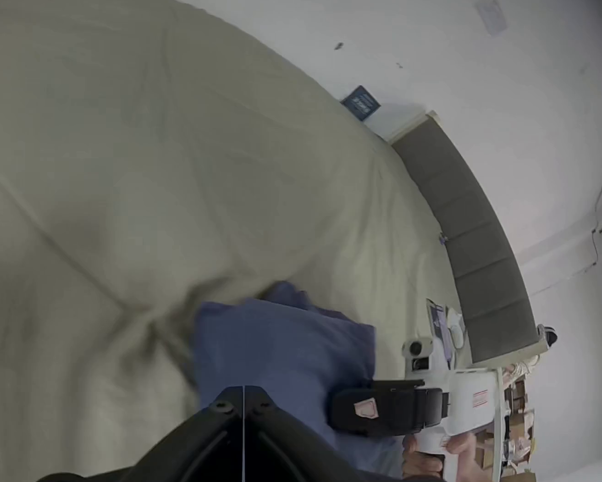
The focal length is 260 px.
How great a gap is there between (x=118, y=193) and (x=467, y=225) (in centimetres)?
120.2

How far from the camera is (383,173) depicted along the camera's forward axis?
757mm

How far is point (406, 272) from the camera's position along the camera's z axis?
548 mm

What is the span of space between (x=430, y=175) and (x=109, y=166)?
1.32 meters

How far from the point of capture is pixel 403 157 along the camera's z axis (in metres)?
1.32

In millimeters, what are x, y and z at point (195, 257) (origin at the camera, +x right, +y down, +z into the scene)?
(-82, 11, 190)

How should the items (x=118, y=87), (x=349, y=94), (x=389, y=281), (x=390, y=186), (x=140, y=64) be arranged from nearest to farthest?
(x=118, y=87) → (x=140, y=64) → (x=389, y=281) → (x=390, y=186) → (x=349, y=94)

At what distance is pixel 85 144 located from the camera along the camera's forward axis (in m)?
0.15

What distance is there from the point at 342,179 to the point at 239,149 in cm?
23.8

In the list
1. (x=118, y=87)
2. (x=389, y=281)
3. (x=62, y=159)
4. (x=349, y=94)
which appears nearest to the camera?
(x=62, y=159)

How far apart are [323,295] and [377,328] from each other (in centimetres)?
13.0

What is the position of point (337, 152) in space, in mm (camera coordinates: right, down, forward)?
(79, -182, 526)

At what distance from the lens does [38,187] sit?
11.5 cm

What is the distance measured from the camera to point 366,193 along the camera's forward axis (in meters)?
0.54

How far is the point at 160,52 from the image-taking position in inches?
10.83

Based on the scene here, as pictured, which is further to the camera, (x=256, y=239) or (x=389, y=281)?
(x=389, y=281)

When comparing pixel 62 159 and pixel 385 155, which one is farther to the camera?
pixel 385 155

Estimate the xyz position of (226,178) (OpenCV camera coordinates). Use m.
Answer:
(-0.073, -0.065, 0.252)

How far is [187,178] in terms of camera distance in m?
0.22

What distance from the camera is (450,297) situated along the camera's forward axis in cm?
80.7

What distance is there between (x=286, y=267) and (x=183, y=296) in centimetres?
11.5

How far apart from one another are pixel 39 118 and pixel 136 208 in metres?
0.13

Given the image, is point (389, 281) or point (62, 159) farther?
point (389, 281)
